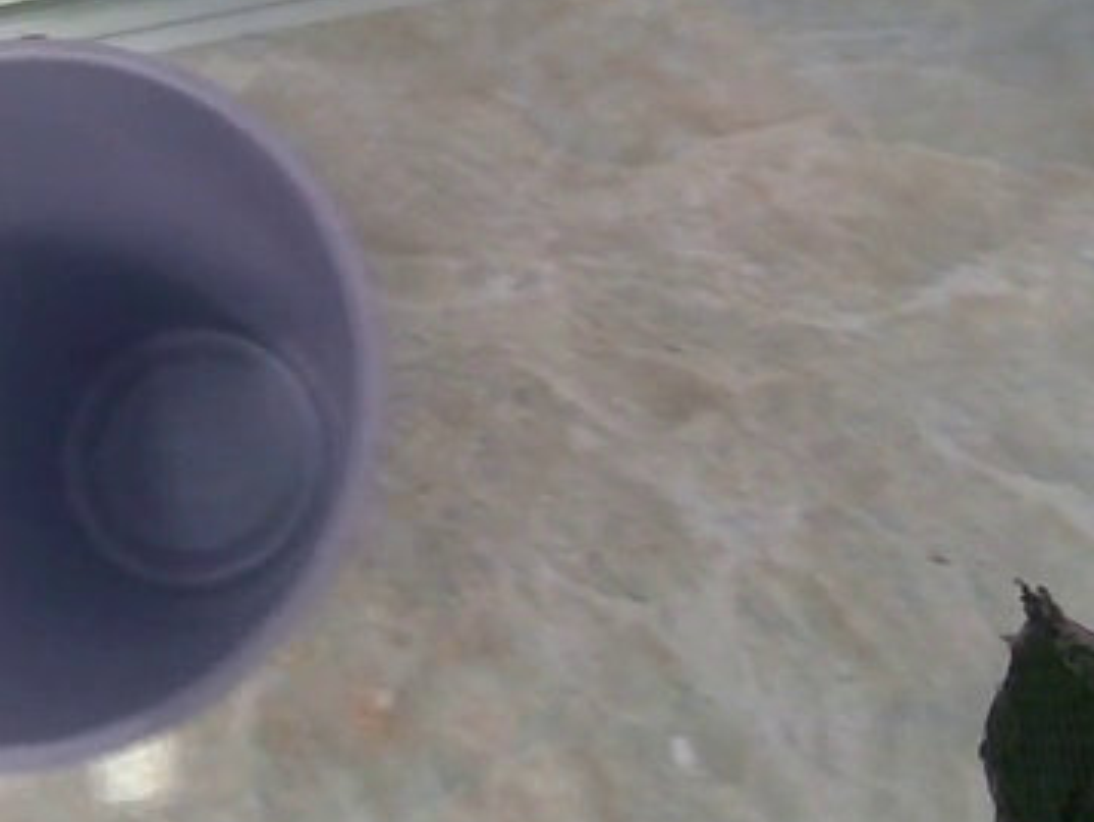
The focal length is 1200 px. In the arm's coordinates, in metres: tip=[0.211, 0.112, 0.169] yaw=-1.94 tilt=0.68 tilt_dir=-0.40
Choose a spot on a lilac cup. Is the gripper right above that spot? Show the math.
Lilac cup: pixel (19, 414)
Spot straight below the gripper: (402, 587)
Gap right in the picture ≈ -0.077 m
Gap up in the picture ≈ 0.036 m
Picture right, in the arm's axes = (cos(yaw), sin(yaw)) = (cos(-1.94), sin(-1.94)) = (-0.361, -0.933)
Picture up, in the arm's axes = (-sin(yaw), cos(yaw)) = (0.933, -0.361)
Move = gap right × picture right + gap up × picture up = -0.077 × (-0.361, -0.933) + 0.036 × (0.933, -0.361) = (0.061, 0.059) m
New position = tip + move = (0.211, 0.112) + (0.061, 0.059) = (0.272, 0.171) m
Length of the move = √(0.061² + 0.059²) = 0.085 m
Lined up (within 0.02 m)? 0.085 ≥ 0.02, so no
